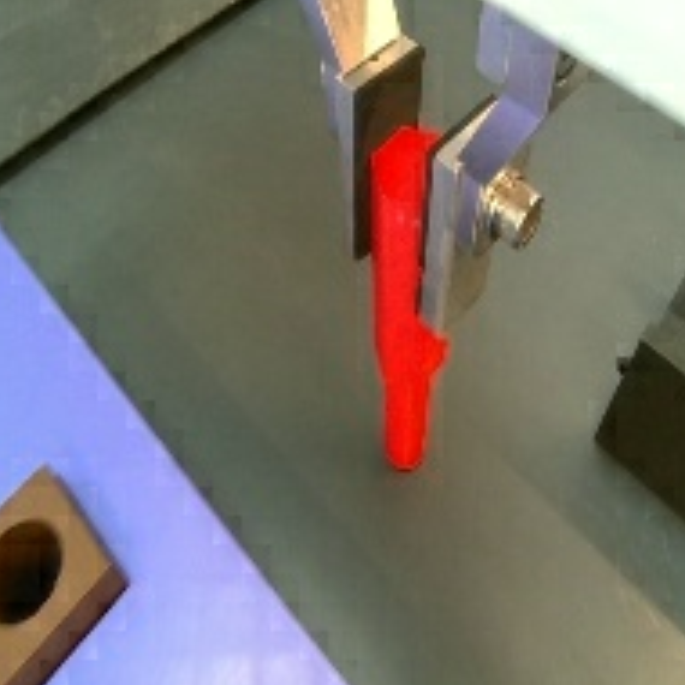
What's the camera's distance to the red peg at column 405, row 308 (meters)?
0.16 m
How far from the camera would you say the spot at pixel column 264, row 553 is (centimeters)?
20 cm
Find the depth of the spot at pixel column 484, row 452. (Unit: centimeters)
21 cm
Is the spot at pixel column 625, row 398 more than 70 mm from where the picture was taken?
Yes
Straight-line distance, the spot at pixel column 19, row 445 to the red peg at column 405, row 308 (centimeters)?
11 cm
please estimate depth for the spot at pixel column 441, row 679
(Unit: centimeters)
17 cm
